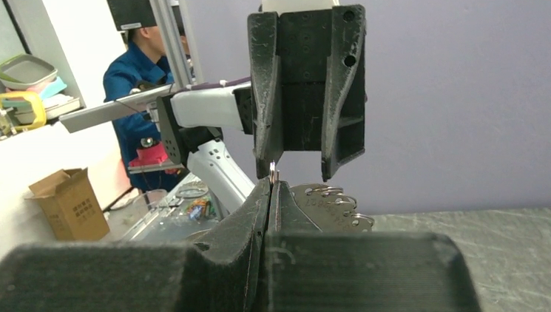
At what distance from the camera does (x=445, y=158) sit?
680 mm

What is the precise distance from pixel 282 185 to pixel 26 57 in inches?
132.95

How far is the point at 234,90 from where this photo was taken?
0.398 metres

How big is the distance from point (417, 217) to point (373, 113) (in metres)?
0.252

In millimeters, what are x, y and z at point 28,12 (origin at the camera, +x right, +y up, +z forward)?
(-2023, 1173, 2646)

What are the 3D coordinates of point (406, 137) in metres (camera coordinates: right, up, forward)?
(0.283, 0.039, 0.683)

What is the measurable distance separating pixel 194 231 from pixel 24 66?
8.960 feet

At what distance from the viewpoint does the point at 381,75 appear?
646 mm

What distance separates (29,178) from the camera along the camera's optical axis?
2.465 meters

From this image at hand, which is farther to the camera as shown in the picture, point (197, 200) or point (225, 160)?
point (197, 200)

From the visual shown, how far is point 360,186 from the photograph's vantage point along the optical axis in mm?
755

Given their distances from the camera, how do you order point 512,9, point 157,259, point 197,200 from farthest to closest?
1. point 197,200
2. point 512,9
3. point 157,259

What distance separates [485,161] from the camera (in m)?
0.661

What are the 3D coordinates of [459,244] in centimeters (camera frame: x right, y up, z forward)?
(34.8, -16.7, 59.5)

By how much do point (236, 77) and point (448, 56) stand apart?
0.446 metres

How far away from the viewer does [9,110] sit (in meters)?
2.526

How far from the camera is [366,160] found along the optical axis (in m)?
0.725

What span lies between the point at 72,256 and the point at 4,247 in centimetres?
298.4

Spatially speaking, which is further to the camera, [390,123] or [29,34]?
[29,34]

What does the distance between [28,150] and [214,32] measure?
8.197ft

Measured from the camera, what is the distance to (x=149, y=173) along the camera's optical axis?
4.741 feet

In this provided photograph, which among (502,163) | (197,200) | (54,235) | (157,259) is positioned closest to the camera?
(157,259)

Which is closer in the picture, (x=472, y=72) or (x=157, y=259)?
(x=157, y=259)
